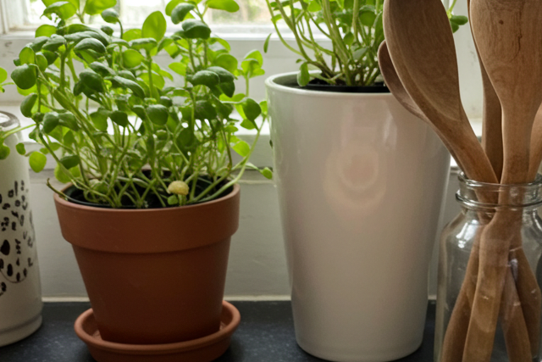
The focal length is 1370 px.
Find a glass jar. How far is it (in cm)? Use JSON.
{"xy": [493, 296], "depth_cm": 92.0}
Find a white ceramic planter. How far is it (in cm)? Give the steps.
Pixel: (355, 217)
Edges: (340, 92), (373, 360)
Size in pixels = √((373 − 340)² + (360 − 92)²) = 270 px
Actual size ≈ 19.4 cm
Distance = focal length × actual size ÷ size in pixels = 1370 × 19.4 ÷ 270 = 98.4 cm
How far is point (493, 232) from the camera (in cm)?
91.9
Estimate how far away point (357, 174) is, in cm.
96.0
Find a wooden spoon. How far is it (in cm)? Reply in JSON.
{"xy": [518, 86], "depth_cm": 85.9}
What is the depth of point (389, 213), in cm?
97.7
